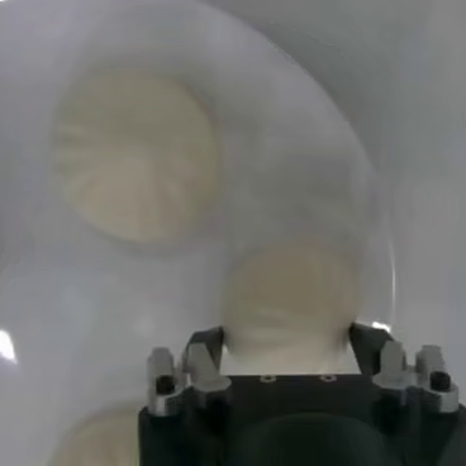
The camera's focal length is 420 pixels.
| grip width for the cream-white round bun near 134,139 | 8.2 cm. |
